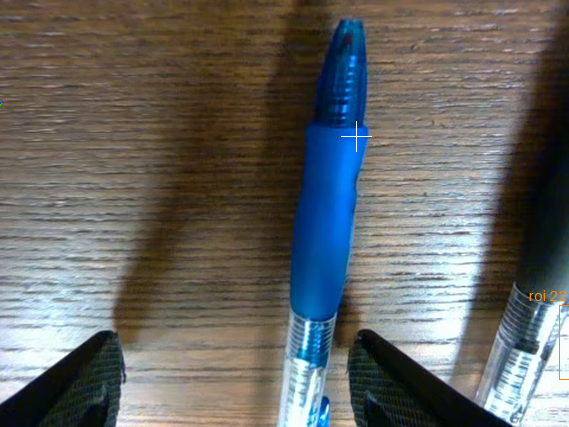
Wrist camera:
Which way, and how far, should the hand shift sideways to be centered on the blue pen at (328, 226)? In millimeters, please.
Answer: 17 mm to the right, approximately.
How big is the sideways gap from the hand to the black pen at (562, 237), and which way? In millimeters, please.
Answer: 63 mm to the right to line up with the black pen at (562, 237).
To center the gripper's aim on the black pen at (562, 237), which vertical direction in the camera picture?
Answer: Shift up.
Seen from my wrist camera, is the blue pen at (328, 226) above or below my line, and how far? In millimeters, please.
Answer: You need 38 mm up.
